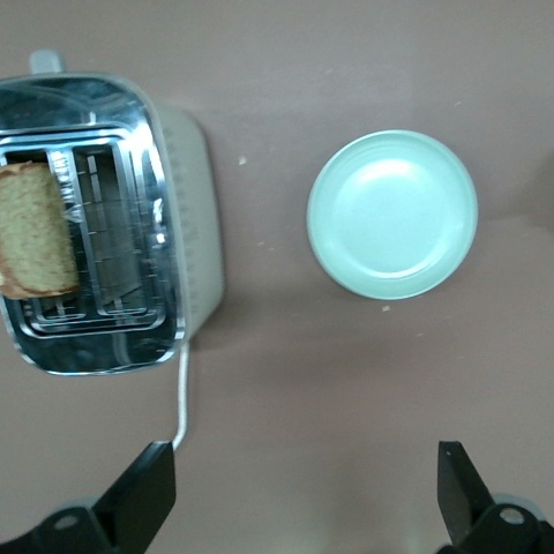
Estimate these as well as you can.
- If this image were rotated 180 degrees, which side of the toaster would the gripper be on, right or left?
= left
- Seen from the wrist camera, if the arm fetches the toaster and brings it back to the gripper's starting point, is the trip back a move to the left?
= no
